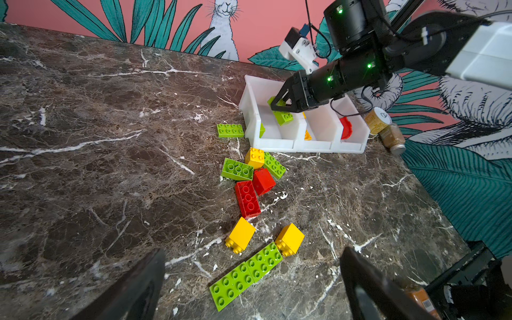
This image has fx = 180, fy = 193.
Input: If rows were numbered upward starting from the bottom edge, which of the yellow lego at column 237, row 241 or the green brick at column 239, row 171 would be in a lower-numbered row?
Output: The yellow lego
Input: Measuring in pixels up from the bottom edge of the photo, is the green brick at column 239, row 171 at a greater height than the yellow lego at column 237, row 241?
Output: Yes
